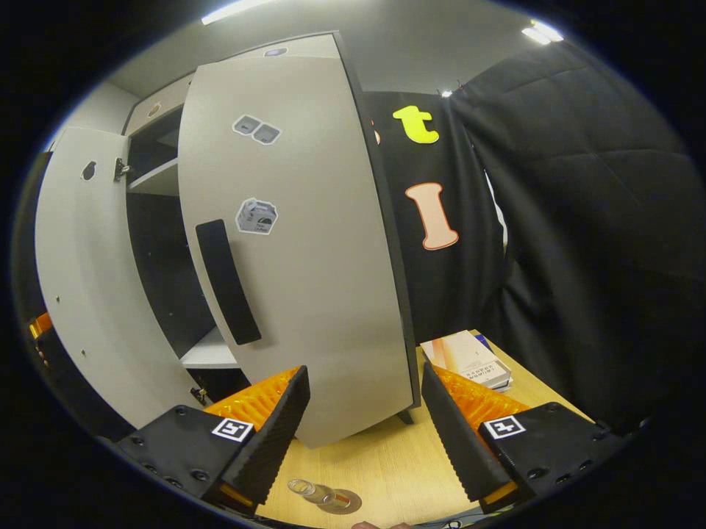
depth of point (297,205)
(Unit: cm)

Measured from the camera, point (297,205) is 27.4 centimeters away.

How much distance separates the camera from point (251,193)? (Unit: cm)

The distance from the camera to point (251,193) is 24.8 centimeters.

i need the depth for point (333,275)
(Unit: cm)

The distance between the lens and point (333,275) is 30.6 centimeters.

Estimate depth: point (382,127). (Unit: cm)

Relative to the camera, point (382,127) sits at a depth of 85.7 centimeters.

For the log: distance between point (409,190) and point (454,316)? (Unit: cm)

The segment joining point (409,190) and point (454,316) has a length of 63.0 centimeters.

